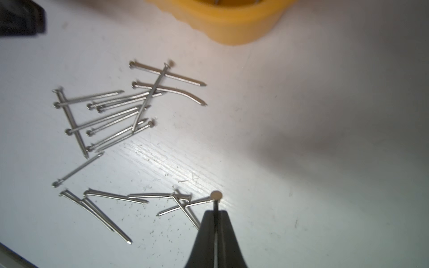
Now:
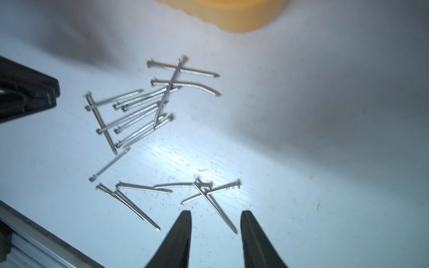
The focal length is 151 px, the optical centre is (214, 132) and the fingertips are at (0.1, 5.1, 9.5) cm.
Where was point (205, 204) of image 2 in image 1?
[183, 217]
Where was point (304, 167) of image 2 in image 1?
[284, 183]
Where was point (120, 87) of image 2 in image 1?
[98, 86]
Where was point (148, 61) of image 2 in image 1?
[131, 62]
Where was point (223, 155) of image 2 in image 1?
[204, 166]
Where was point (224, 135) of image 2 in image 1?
[207, 146]
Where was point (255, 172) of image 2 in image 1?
[237, 185]
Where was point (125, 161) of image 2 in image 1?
[97, 166]
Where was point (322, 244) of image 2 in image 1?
[297, 260]
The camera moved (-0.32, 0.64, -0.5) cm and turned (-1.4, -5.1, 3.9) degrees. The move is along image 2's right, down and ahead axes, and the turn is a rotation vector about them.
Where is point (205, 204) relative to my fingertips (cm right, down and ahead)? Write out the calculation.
Match in image 1: (183, 217)
Lens distortion: small
Without the rotation = (183, 217) rotated by (1.4, 5.1, -3.9) degrees = (203, 213)
Disparity in y = 213 - 204 = 9 px, too small to triangulate
Estimated depth ~ 17.4 cm
Right of the camera ~ -1.1 cm
Down from the camera ~ 7.8 cm
Offset = (right, down, depth) - fingertips = (-1.1, 7.8, 17.4) - (0.1, 5.1, 9.5) = (-1.2, 2.7, 7.9) cm
Between the fingers? no
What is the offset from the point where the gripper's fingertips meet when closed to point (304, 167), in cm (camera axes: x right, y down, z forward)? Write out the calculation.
Match in image 1: (284, 183)
Lens distortion: small
Without the rotation = (284, 183) rotated by (1.4, 5.1, -3.9) degrees = (304, 176)
Disparity in y = 176 - 167 = 9 px, too small to triangulate
Estimated depth ~ 14.7 cm
Right of the camera ~ 8.7 cm
Down from the camera ~ 3.2 cm
Offset = (right, down, depth) - fingertips = (8.7, 3.2, 14.7) - (0.1, 5.1, 9.5) = (8.6, -1.9, 5.2) cm
Between the fingers? no
